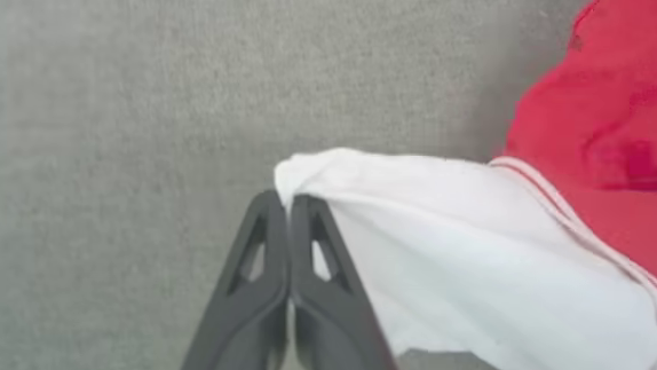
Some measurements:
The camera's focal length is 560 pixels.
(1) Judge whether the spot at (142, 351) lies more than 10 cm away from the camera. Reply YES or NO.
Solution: YES
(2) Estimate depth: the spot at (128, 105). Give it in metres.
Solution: Roughly 0.242 m from the viewpoint.
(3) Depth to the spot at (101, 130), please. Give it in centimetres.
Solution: 23.8 cm from the camera.
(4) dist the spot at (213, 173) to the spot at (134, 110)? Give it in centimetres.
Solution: Around 4.6 cm.
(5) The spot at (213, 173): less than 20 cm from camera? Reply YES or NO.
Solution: NO
